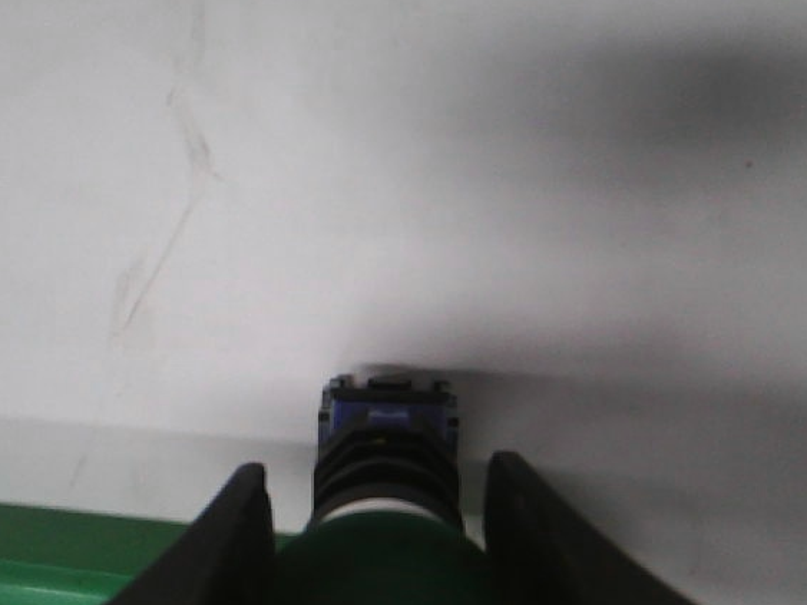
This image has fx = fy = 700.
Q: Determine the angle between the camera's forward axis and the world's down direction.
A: Around 10°.
